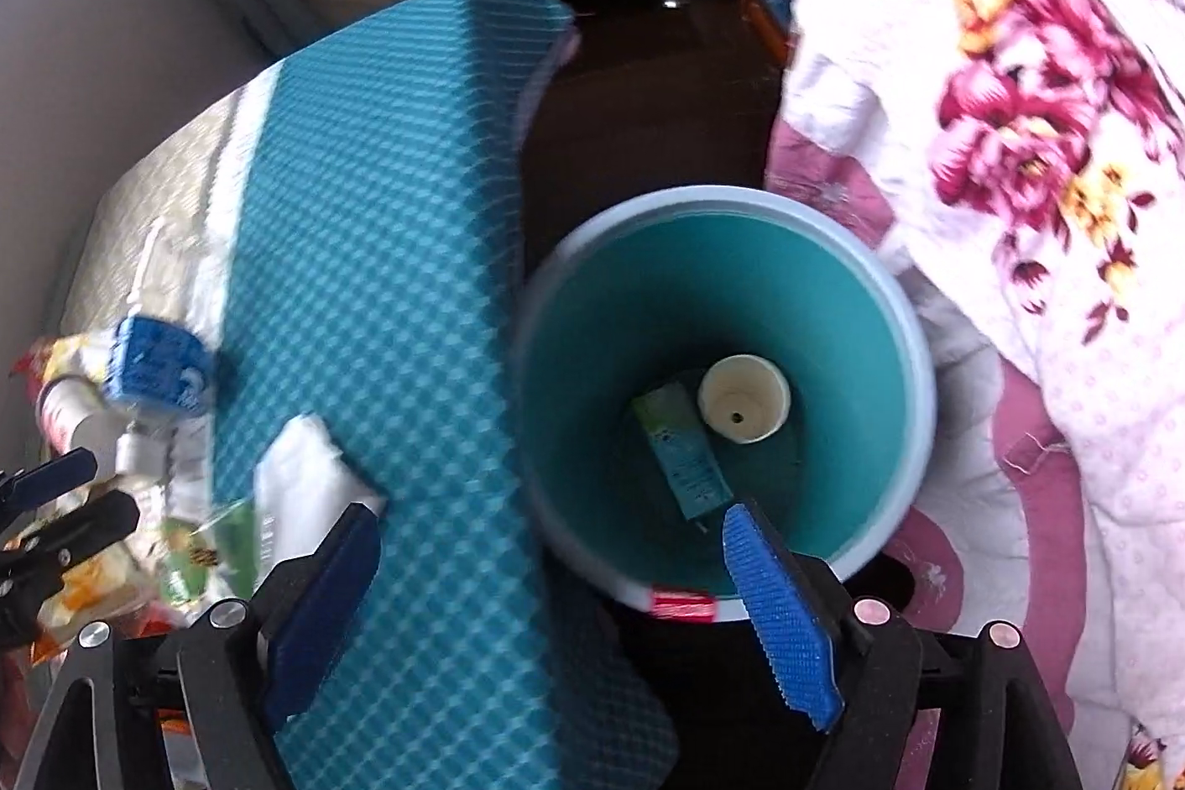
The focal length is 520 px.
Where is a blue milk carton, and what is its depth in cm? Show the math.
Pixel: (683, 454)
Opposite edges: (654, 390), (712, 510)
Apparent span = sqrt((712 - 654)**2 + (510 - 390)**2) = 133 px
Physical span ~ 12.2 cm
Distance = focal length * physical span / apparent span = 520 * 12.2 / 133 = 47.7 cm
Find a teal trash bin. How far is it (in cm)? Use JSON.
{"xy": [908, 438], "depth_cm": 21.6}
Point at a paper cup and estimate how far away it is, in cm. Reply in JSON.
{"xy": [744, 398], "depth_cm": 40.6}
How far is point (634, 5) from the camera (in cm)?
102.0
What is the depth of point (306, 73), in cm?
36.0
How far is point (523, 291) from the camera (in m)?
0.284
